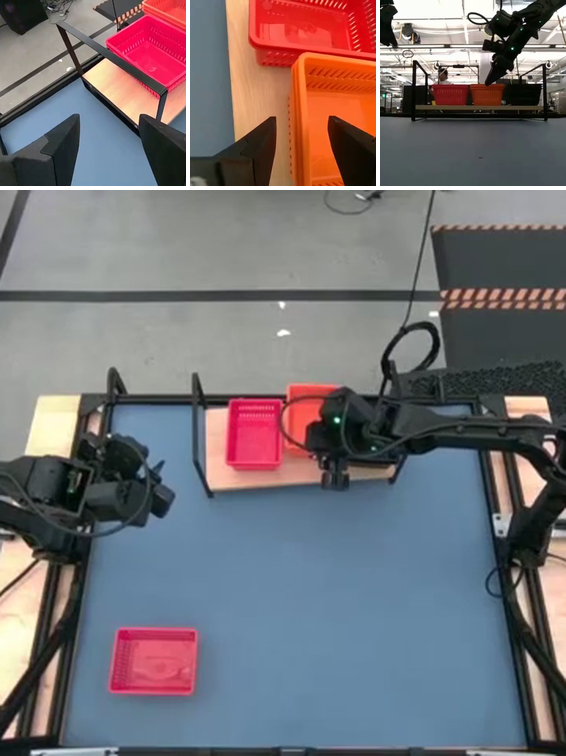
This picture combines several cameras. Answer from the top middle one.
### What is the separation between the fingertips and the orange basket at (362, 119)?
The orange basket at (362, 119) is 4.7 inches away.

